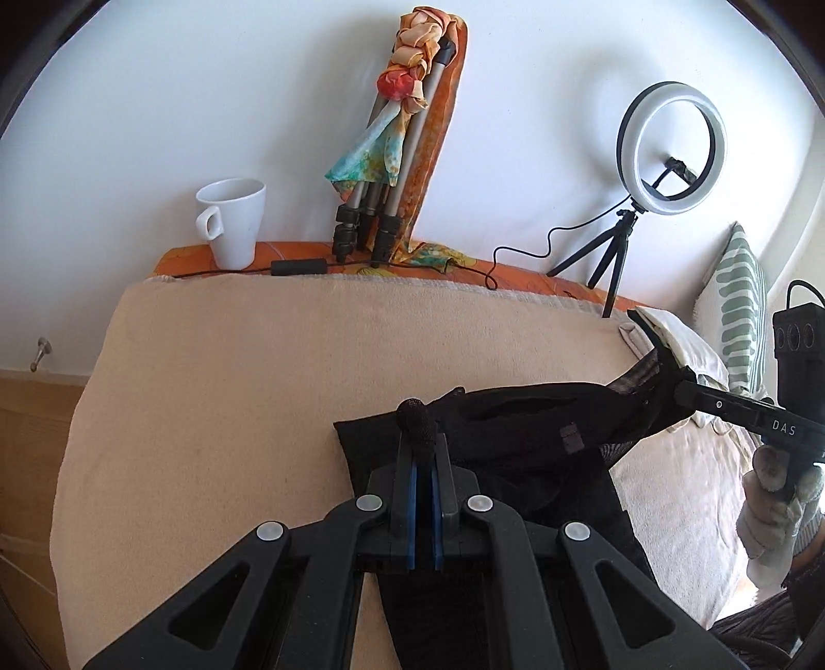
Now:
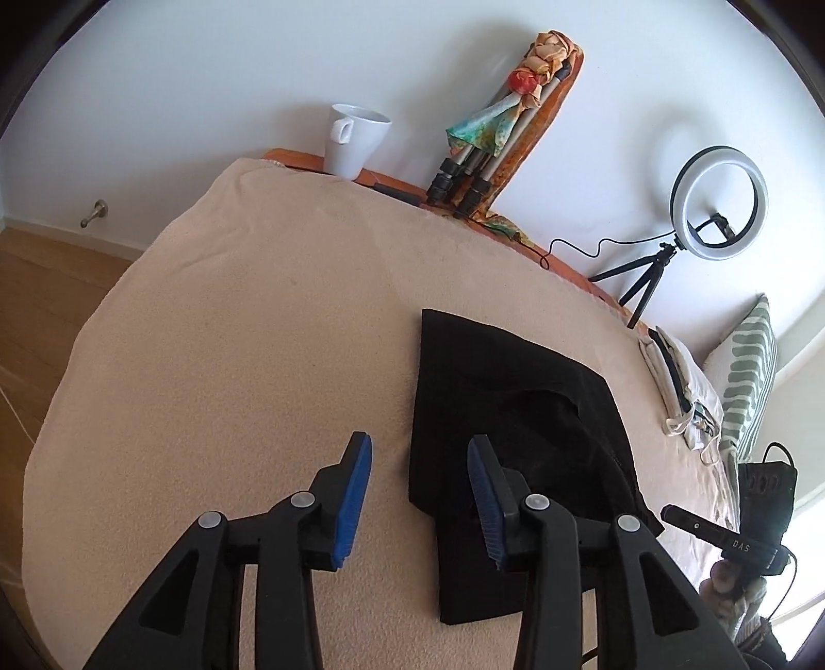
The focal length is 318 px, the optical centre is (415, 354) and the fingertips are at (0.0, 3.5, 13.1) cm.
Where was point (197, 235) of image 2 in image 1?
[98, 422]
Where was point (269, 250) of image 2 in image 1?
[165, 418]
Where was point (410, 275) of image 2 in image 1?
[324, 381]
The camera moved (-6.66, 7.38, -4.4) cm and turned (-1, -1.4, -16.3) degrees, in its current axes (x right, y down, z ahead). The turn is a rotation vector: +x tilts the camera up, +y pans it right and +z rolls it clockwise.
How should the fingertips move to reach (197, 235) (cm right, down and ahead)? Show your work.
Same point in image 1: (98, 422)
Lens distortion: too large to triangulate
Depth ≈ 20.1 cm
Right of the camera ≈ -17.8 cm
Down from the camera ≈ -9.7 cm
Offset = (right, down, depth) - fingertips = (-17.8, -9.7, 20.1) - (0.0, 3.5, 13.1) = (-17.8, -13.2, 7.0) cm
Would the fingertips close on that exact spot? no
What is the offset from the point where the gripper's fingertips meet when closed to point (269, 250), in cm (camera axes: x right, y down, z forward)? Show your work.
Same point in image 1: (165, 418)
Lens distortion: too large to triangulate
Depth ≈ 22.6 cm
Right of the camera ≈ -11.7 cm
Down from the camera ≈ -8.4 cm
Offset = (right, down, depth) - fingertips = (-11.7, -8.4, 22.6) - (0.0, 3.5, 13.1) = (-11.7, -11.9, 9.5) cm
Would the fingertips close on that exact spot? no
